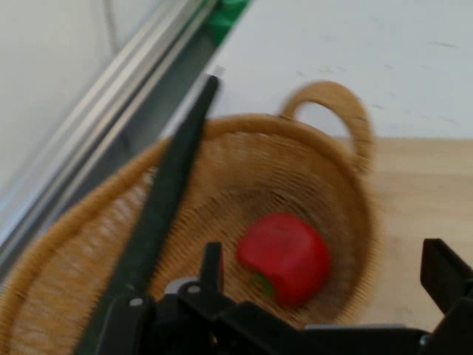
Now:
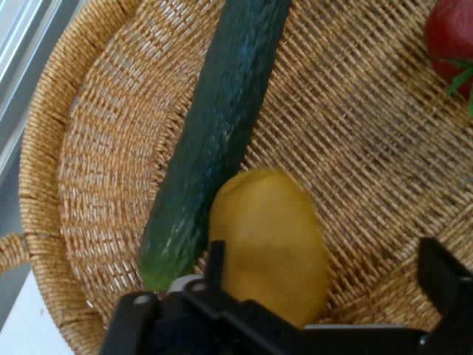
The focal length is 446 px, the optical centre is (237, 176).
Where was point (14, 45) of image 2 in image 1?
[2, 239]
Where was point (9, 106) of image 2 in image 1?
out of view
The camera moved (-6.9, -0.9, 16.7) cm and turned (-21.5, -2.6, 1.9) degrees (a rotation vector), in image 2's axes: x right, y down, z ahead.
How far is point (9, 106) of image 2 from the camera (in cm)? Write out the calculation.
Same point in image 1: out of view, so can't triangulate
Depth by eye ≈ 41.7 cm
